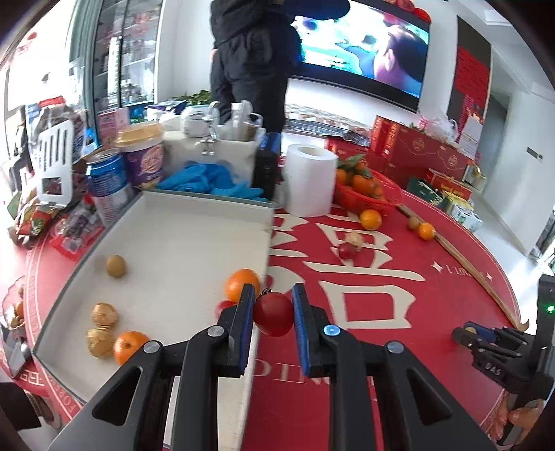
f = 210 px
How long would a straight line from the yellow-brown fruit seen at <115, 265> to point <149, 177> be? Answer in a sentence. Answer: Point <149, 177> lies at a distance from the yellow-brown fruit seen at <115, 265> of about 15.2 centimetres.
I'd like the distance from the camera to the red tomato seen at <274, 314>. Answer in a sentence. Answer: Relative to the camera, the red tomato seen at <274, 314> sits at a depth of 10.2 centimetres.
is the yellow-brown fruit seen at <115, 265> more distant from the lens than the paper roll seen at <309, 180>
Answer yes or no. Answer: no
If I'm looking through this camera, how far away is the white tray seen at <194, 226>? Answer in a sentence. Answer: From the viewpoint of this photo, the white tray seen at <194, 226> is 28.3 centimetres away.
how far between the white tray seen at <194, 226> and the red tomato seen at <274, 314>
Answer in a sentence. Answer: A string stretched from the white tray seen at <194, 226> to the red tomato seen at <274, 314> would measure 21.8 centimetres.
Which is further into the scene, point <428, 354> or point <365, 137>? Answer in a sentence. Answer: Measured from the camera, the farther of point <428, 354> and point <365, 137> is point <365, 137>.
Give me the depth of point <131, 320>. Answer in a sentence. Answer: The photo places point <131, 320> at a depth of 16.5 centimetres.
